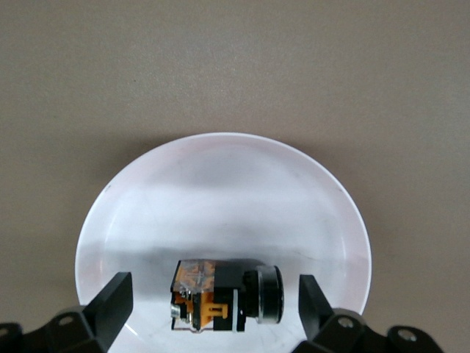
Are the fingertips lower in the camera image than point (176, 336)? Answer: no
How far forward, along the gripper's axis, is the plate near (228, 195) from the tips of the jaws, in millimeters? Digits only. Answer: 26
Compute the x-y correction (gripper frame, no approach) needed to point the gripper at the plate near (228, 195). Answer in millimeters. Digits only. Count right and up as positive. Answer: (5, 46)
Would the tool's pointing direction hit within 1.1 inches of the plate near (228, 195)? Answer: no
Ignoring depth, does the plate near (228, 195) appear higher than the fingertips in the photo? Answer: yes
